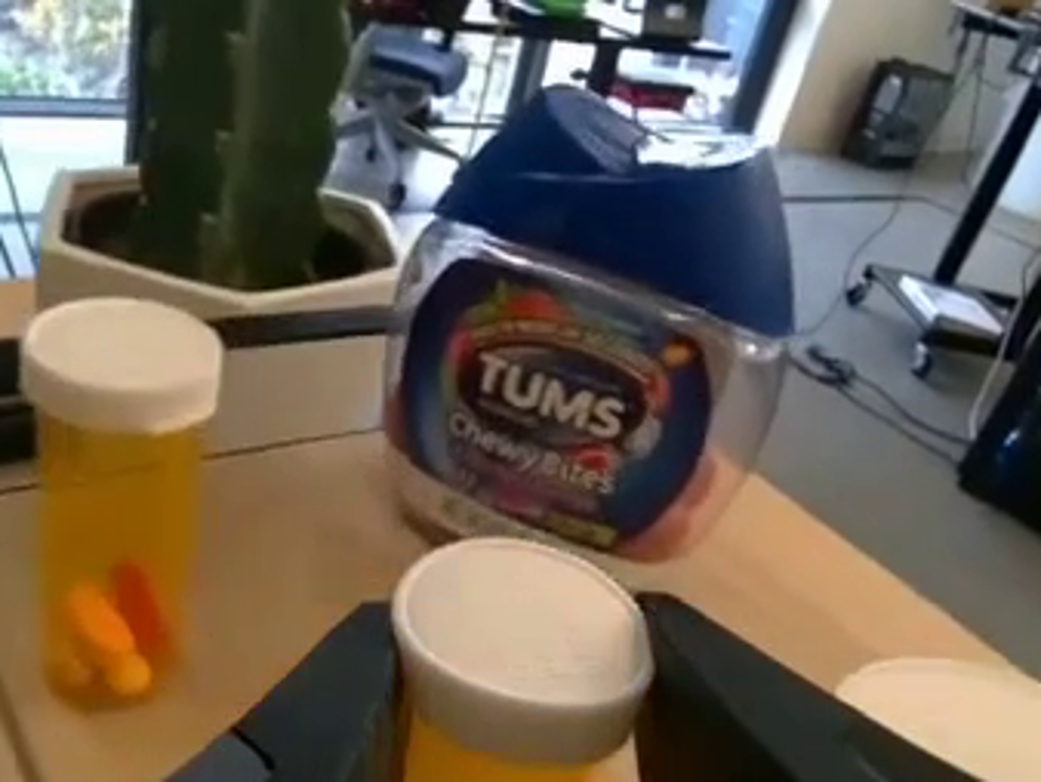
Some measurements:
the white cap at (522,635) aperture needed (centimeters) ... 2.3
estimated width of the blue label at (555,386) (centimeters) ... 6.1
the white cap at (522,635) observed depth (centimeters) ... 9.2
